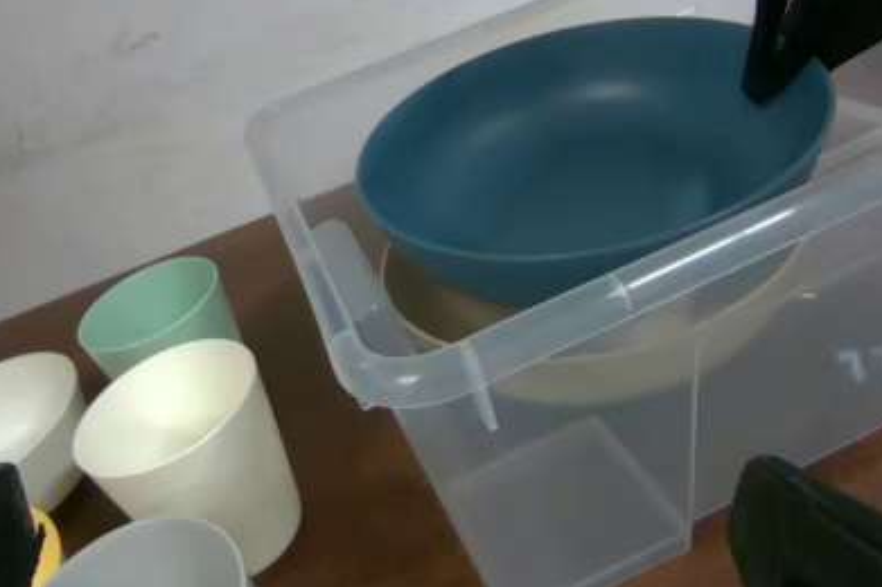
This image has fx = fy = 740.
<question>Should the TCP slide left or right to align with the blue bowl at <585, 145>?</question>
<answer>That's right.</answer>
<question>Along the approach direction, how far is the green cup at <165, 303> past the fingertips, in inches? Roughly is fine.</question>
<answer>Around 11 inches to go.</answer>
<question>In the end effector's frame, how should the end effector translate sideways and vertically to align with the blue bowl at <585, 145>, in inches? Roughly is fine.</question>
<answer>Move the gripper 4 inches to the right and 2 inches down.</answer>
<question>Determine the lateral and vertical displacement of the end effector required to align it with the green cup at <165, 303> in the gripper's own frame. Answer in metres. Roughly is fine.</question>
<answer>Aligning the claw with the green cup at <165, 303> in the gripper frame takes 0.12 metres to the left and 0.14 metres down.</answer>
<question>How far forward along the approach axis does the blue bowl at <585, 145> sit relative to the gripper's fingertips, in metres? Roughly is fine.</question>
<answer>0.28 metres.</answer>
